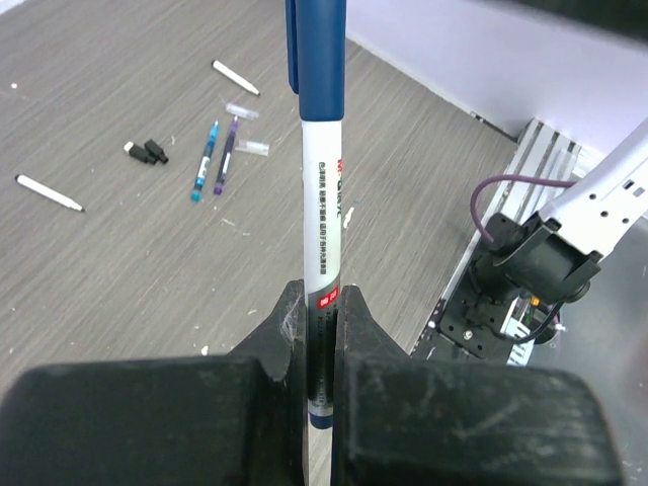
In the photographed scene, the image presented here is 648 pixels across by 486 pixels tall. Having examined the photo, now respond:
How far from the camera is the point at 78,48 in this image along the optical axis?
0.538m

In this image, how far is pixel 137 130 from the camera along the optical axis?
50.6 centimetres

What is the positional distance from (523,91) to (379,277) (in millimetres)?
401

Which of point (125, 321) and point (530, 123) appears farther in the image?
point (530, 123)

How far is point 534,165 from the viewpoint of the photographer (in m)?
0.608

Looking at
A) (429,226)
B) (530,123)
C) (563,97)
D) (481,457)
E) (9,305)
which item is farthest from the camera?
(530,123)

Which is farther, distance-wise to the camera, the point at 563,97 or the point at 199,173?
the point at 563,97

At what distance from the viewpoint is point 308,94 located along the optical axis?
0.090 m

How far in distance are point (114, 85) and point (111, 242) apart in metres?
0.229

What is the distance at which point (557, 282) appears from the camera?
377 mm

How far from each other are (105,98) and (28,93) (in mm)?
90

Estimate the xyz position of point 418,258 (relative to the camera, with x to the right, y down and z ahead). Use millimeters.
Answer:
(121, 18, 509)

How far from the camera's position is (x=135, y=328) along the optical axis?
0.414m

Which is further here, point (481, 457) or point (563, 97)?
point (563, 97)

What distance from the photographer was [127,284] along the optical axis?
1.411 ft

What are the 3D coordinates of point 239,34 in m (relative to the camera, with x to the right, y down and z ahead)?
(-0.130, -0.320, 0.601)

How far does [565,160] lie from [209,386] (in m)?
0.718

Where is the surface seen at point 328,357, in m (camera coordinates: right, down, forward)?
(0.001, 0.034, 0.119)

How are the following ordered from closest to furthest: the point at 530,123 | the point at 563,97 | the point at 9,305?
1. the point at 9,305
2. the point at 563,97
3. the point at 530,123

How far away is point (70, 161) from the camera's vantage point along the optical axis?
47.2 cm

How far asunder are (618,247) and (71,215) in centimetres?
73.0

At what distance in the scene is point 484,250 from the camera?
52.6 cm

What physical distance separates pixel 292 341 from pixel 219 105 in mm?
519
